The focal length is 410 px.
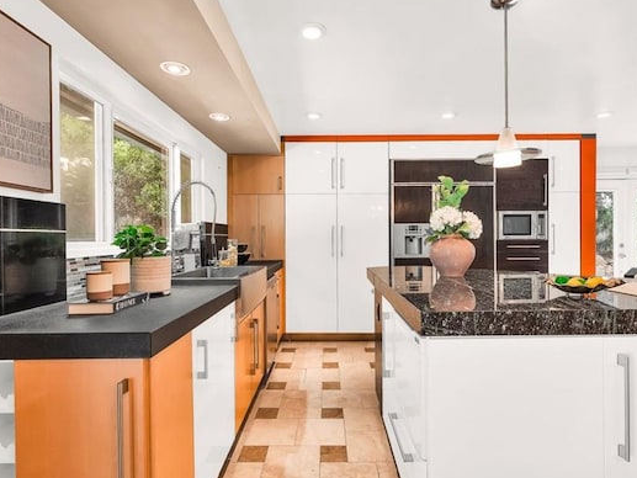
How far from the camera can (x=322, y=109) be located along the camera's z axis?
3.80 m

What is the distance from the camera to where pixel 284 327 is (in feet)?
15.6

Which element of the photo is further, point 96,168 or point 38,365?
point 96,168

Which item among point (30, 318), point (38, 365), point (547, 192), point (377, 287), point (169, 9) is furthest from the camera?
point (547, 192)

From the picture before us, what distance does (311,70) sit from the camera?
2.92 meters

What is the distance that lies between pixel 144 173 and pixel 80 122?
76cm

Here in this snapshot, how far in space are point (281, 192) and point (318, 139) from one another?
2.46 feet

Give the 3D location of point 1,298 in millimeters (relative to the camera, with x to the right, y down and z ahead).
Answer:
(-1074, 203, 1422)

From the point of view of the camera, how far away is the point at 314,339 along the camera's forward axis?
188 inches

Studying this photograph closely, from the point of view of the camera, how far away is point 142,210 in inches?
109

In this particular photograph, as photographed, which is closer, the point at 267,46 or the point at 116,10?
the point at 116,10

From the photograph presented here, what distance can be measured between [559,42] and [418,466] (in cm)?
252

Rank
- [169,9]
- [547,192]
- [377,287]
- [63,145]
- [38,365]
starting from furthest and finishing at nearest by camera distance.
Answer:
[547,192] → [377,287] → [63,145] → [169,9] → [38,365]

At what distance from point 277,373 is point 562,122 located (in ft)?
12.6

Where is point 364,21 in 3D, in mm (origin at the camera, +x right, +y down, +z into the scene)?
(248, -1178, 2215)

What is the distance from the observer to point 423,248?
469cm

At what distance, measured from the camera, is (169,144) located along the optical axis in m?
3.18

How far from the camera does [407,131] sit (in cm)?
460

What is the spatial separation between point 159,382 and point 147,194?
1.94 meters

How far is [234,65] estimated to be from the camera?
2302 mm

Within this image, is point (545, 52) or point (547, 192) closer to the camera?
point (545, 52)

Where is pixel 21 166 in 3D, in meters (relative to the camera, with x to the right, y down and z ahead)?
(-1.07, -0.26, 1.51)

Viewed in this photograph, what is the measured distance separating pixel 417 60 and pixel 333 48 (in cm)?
60
